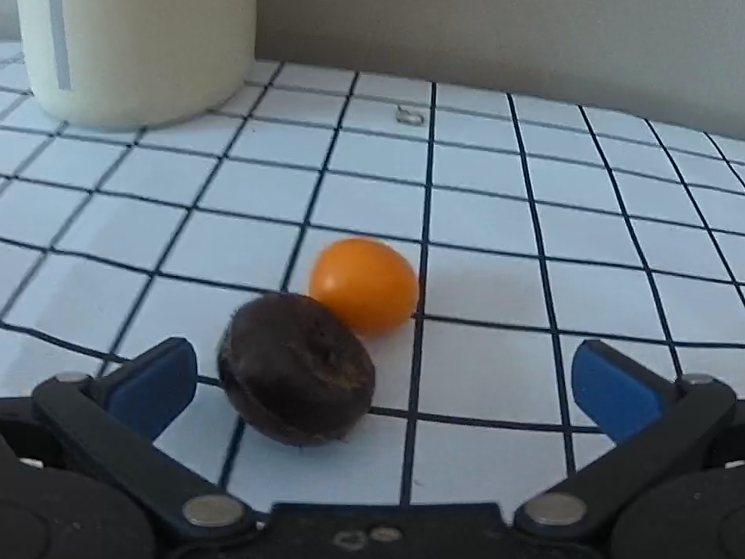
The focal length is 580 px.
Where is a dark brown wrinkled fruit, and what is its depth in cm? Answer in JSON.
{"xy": [294, 372], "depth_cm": 13.4}
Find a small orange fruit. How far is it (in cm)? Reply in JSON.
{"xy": [359, 277], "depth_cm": 16.8}
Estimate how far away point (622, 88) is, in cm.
36.7
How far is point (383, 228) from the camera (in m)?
0.233
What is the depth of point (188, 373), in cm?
12.4
